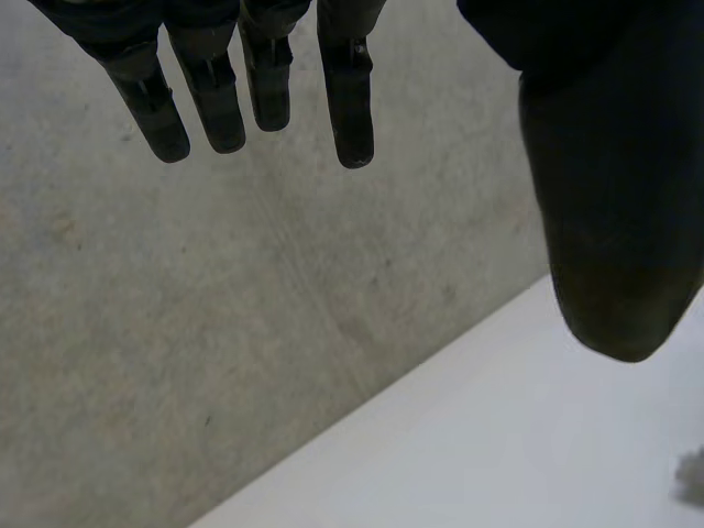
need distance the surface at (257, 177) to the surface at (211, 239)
11.6cm
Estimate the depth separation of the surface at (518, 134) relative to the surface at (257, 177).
21.2cm
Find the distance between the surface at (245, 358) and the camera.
59.6cm
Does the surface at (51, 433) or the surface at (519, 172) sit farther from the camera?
the surface at (519, 172)
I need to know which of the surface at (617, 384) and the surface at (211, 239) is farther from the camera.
the surface at (211, 239)
